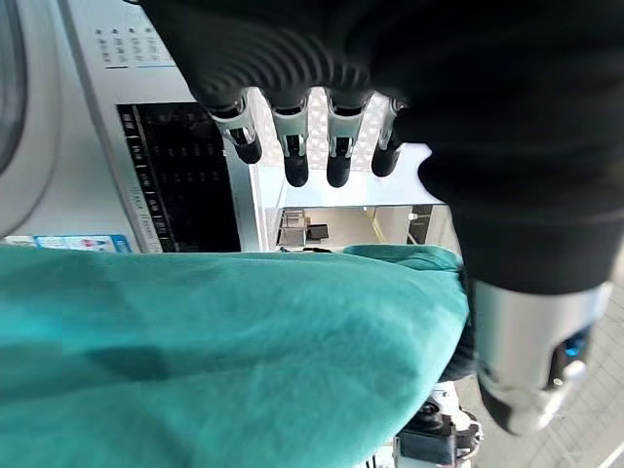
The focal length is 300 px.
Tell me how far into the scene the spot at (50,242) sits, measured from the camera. 31.5 cm
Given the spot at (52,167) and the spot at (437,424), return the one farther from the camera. The spot at (52,167)
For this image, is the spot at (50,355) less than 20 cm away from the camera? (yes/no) Yes
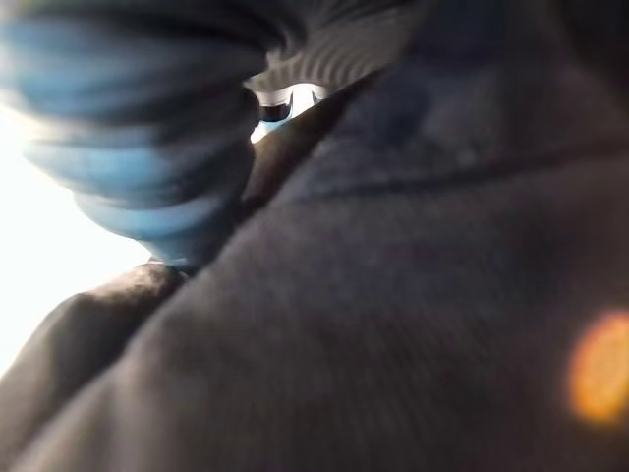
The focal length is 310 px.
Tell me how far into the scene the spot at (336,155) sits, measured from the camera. 6.8 cm
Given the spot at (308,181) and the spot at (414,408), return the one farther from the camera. The spot at (308,181)
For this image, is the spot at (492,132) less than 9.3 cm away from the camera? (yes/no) Yes
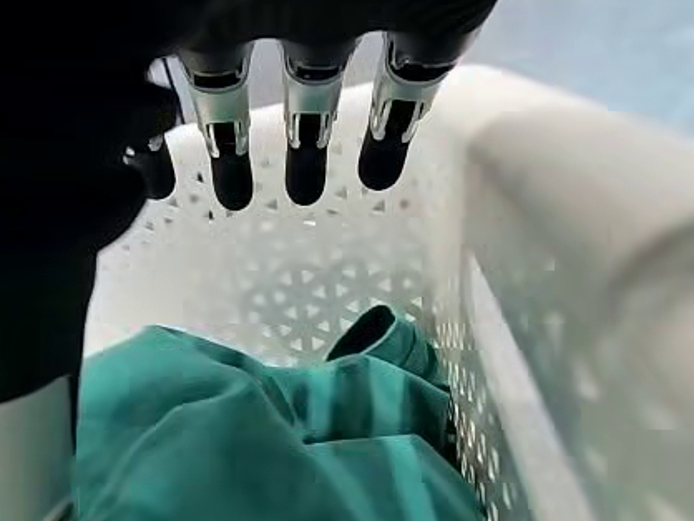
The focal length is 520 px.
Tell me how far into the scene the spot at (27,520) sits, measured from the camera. 5.6 cm
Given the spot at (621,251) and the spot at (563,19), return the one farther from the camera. The spot at (563,19)
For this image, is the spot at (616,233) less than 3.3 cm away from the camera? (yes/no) No
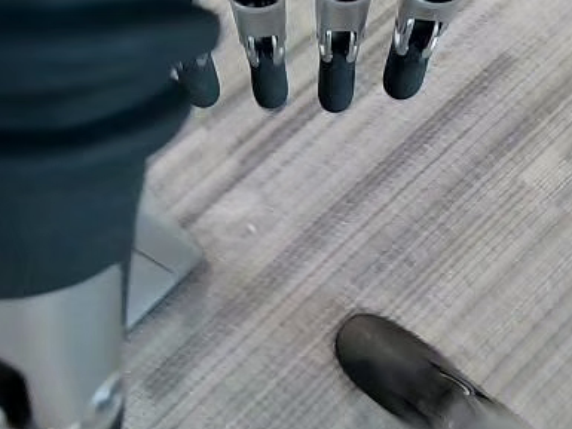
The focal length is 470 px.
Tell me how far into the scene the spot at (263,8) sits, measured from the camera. 12.2 cm
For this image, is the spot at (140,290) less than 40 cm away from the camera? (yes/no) No
